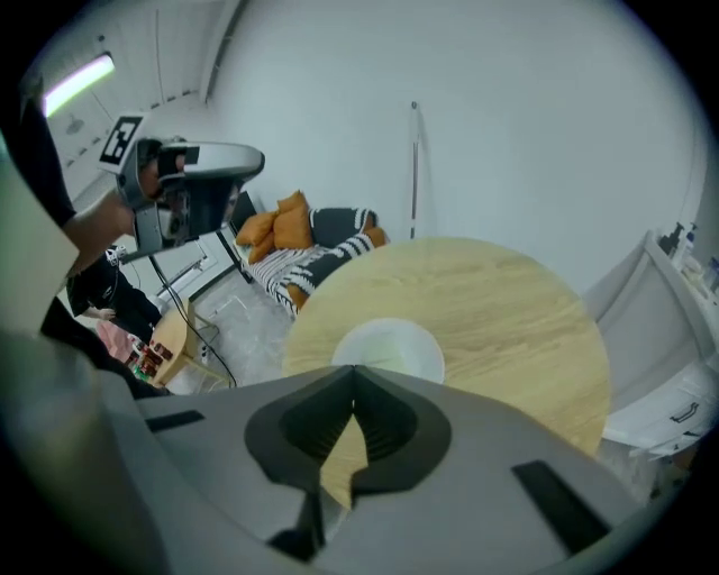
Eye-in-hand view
Estimate depth: the plate located at (387, 341). [feet]
0.8 ft.
What is the range offset of the point at (472, 277) behind the table located at (506, 303) in feet?
0.2 ft.
Estimate the distance from the camera to the point at (288, 243). [feet]
4.6 ft.
What distance separates the point at (207, 350) from the camera in feet?
4.3 ft.
Is the point at (376, 320) more distant from the camera than 2 ft? (yes/no)
No.
Judging from the image, how far is the plate located at (387, 341) from the table located at (506, 303) in feet?
0.7 ft.
Give me the depth of the point at (257, 300). [feet]
5.6 ft.
